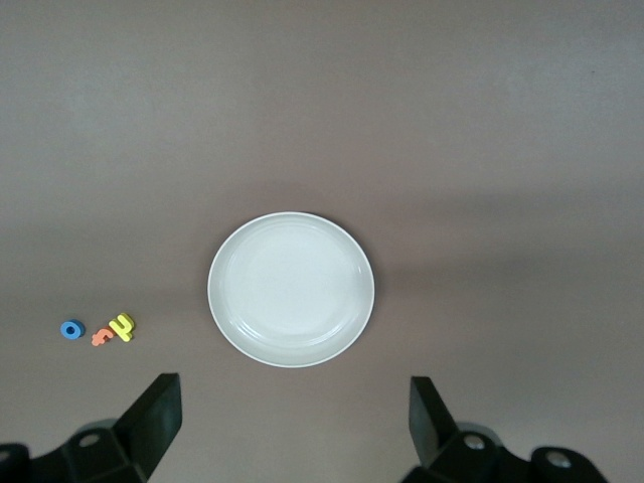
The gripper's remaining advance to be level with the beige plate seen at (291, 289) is 31.8 centimetres.
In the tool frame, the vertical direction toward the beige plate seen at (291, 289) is down.
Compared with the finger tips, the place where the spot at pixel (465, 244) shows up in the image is higher.
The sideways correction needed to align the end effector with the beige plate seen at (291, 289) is 2.7 centimetres to the left.
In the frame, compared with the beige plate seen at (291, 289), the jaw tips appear lower.
